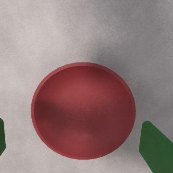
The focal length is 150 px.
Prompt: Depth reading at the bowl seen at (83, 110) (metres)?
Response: 0.154

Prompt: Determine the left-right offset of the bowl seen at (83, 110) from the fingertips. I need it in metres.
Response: 0.010 to the right

